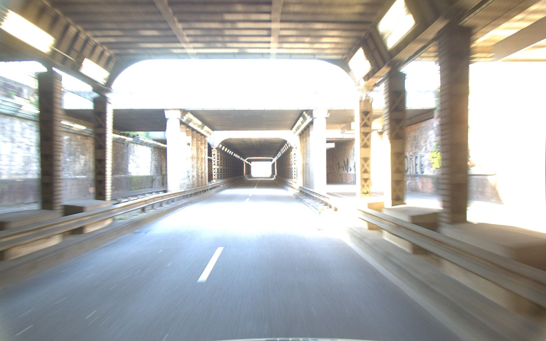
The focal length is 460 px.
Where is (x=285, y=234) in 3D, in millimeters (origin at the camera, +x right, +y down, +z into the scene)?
(215, 1679, 12118)

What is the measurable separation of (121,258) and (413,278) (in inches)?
211

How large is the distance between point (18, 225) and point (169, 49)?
20.7ft

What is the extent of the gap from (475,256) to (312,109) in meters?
19.1

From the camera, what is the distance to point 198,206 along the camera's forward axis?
21.9 m

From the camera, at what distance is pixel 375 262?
8.28 m

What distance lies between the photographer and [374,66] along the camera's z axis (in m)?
11.4

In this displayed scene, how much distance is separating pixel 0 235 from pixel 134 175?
31875 mm

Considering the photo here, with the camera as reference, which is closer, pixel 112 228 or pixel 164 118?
pixel 112 228

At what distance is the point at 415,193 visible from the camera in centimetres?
2714

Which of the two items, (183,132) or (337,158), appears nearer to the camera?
(183,132)

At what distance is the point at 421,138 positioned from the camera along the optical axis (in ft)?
87.0

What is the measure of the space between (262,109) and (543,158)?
13.3 meters

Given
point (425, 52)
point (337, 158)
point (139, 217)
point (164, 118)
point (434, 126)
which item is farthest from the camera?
point (337, 158)

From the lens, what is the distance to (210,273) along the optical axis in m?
7.09

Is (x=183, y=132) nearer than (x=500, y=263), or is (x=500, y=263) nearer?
(x=500, y=263)

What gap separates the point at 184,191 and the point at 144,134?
2005 centimetres

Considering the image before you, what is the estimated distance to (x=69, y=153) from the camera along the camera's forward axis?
25.5m

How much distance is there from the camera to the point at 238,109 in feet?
78.6

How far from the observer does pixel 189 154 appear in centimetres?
2815

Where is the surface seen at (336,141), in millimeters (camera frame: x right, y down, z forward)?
(6195, -2645, 47988)

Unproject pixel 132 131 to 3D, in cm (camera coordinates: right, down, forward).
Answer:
(-1191, -279, 3758)

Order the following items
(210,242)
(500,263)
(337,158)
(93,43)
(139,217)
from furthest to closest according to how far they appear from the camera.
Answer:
(337,158) > (139,217) > (93,43) > (210,242) > (500,263)
